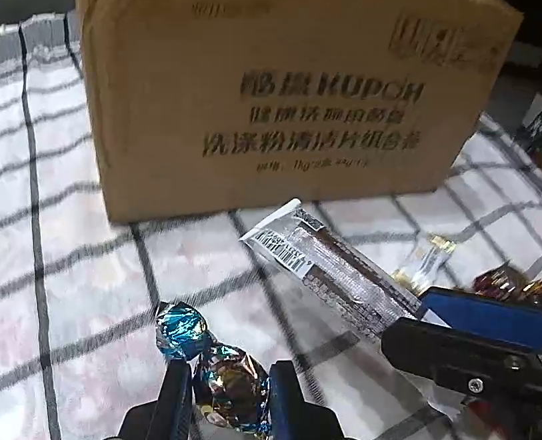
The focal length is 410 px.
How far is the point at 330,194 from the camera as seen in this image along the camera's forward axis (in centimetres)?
25.7

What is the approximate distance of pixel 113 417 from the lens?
0.491ft

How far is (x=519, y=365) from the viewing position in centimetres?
9.5

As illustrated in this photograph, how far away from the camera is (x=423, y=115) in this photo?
0.733 ft

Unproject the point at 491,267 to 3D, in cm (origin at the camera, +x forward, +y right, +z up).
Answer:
(25.1, 15.2, -2.8)

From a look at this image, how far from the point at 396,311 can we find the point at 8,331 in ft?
0.582

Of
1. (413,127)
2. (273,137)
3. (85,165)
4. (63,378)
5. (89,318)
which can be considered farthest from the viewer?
(85,165)

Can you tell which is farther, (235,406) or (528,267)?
(528,267)

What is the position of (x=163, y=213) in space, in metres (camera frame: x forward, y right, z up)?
(0.223, -0.059, 0.004)

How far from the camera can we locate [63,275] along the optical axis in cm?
19.4

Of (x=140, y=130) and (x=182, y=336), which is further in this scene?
(x=140, y=130)

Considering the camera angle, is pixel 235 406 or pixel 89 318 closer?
pixel 235 406

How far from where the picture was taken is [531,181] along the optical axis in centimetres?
34.3

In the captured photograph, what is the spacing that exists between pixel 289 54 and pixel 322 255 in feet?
0.293

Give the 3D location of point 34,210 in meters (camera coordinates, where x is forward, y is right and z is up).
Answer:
(0.222, -0.144, 0.009)

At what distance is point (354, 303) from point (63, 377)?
0.428 ft

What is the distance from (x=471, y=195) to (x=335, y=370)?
0.200 m

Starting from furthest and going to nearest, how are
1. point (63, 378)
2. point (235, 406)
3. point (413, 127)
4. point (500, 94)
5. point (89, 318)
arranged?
point (500, 94) → point (413, 127) → point (89, 318) → point (63, 378) → point (235, 406)

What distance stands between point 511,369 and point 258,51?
15.0cm

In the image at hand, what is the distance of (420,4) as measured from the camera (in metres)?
0.165

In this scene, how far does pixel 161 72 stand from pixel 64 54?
306 millimetres

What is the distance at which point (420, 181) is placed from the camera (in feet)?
0.896

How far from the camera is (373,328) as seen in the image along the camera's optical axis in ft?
0.455
